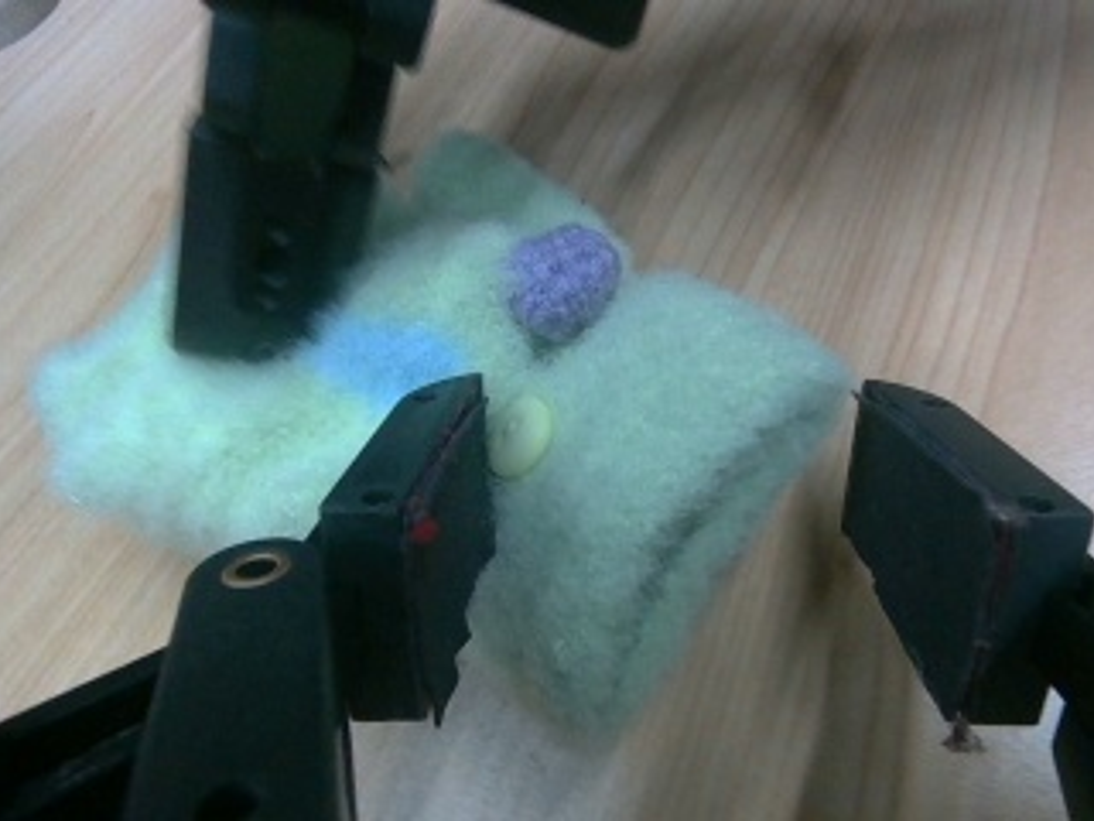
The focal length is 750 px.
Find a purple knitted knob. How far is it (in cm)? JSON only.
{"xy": [562, 261], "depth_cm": 11.7}
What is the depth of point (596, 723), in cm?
10.6
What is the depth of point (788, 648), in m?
0.107
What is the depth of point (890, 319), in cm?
12.9
